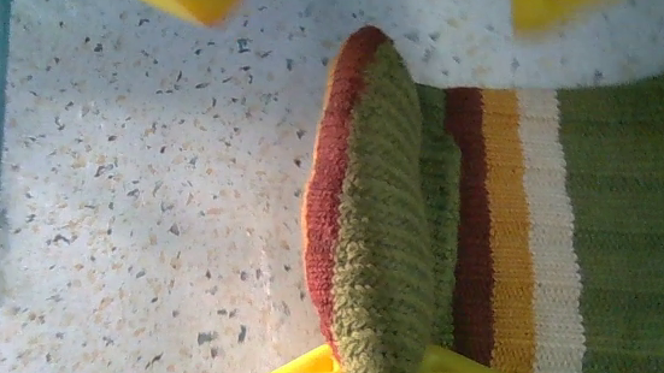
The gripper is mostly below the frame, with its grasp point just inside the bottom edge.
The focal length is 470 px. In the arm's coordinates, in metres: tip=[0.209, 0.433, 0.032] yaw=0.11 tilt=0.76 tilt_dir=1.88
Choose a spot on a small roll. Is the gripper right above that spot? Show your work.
Small roll: at (372, 229)
Going straight down, the gripper lands at: (403, 364)
Offset right in the picture ≈ 0.002 m
Offset up in the picture ≈ 0.024 m
Picture right, in the arm's axes = (cos(yaw), sin(yaw)) = (cos(0.11), sin(0.11)) = (0.994, 0.110)
Picture up, in the arm's axes = (-sin(yaw), cos(yaw)) = (-0.110, 0.994)
Move = offset right × picture right + offset up × picture up = 0.002 × (0.994, 0.110) + 0.024 × (-0.110, 0.994) = (-0.001, 0.024) m
New position = tip + move = (0.209, 0.433) + (-0.001, 0.024) = (0.208, 0.457) m
Distance to move = √((-0.001)² + 0.024²) = 0.024 m
Lined up (within 0.02 m)? 0.024 ≥ 0.02, so no
